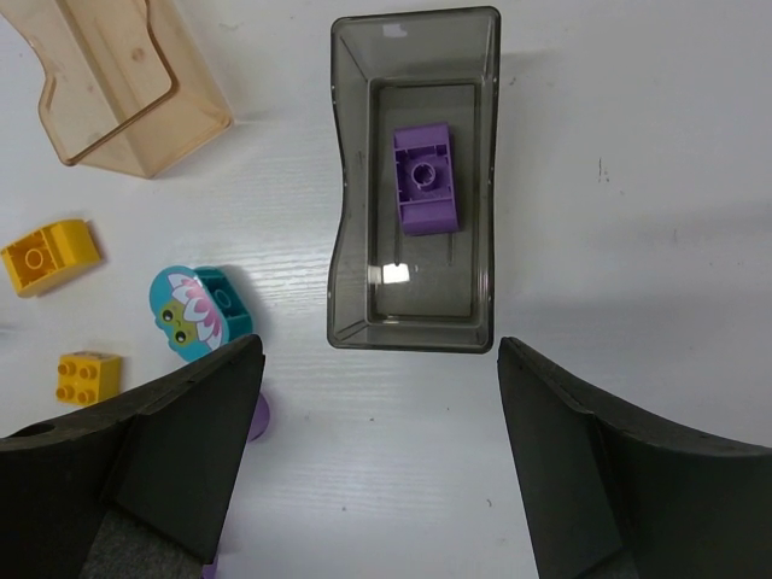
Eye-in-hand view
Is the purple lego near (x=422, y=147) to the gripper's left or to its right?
Right
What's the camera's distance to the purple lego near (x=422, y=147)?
0.259 m
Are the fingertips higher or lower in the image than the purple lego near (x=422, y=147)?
Lower
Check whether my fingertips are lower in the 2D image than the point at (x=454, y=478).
No
